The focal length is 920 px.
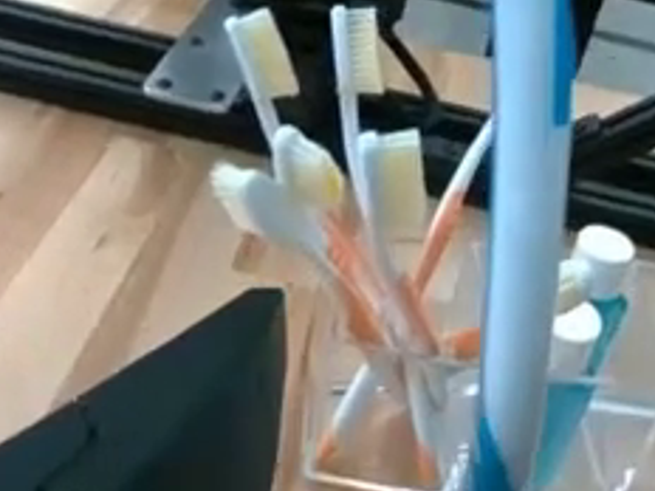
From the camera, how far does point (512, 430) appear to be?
10.3 cm

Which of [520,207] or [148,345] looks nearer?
[520,207]

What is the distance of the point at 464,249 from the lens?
47.7 cm

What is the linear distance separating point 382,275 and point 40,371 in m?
0.178

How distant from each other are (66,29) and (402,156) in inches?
15.52

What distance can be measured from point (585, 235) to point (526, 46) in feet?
0.863

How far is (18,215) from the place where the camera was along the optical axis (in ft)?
1.476

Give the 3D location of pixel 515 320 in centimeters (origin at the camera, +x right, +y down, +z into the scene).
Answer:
(2.0, 0.8, 9.8)

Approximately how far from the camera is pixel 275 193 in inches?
9.71

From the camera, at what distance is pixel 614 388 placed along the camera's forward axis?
1.378 feet

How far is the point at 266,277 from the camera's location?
0.444 meters

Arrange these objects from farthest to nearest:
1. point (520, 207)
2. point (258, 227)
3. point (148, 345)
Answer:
point (148, 345) > point (258, 227) > point (520, 207)

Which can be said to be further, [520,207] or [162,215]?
[162,215]

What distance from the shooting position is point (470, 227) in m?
0.492

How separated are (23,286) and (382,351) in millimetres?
183

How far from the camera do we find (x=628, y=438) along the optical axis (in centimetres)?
39.8

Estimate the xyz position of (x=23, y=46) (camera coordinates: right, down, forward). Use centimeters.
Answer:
(-17.7, -11.8, 54.3)

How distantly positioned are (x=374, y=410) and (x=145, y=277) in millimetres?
127

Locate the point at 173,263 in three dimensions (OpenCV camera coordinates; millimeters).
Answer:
(-72, 8, 441)

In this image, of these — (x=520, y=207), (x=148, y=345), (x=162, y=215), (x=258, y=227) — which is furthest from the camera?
(x=162, y=215)

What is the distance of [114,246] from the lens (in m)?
0.444

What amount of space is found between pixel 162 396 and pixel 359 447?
30.6cm
